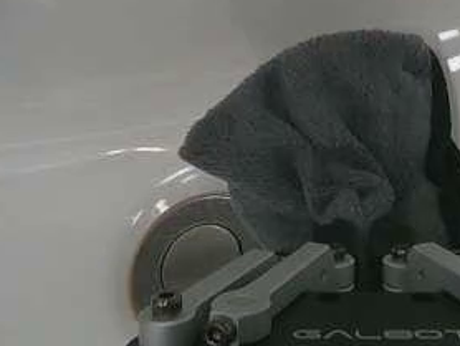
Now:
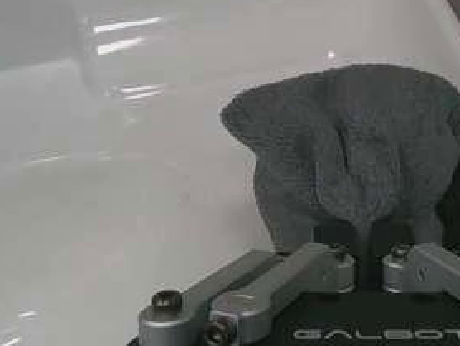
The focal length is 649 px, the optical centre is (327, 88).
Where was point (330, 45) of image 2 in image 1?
out of view
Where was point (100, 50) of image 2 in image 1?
out of view
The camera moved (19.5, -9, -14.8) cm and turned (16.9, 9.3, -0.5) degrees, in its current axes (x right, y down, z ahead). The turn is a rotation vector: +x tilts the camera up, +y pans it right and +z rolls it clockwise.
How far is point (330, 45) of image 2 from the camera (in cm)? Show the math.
In image 1: out of view, so can't triangulate
Depth: about 39.0 cm
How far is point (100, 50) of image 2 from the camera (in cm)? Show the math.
In image 1: out of view, so can't triangulate
Depth: about 40.0 cm
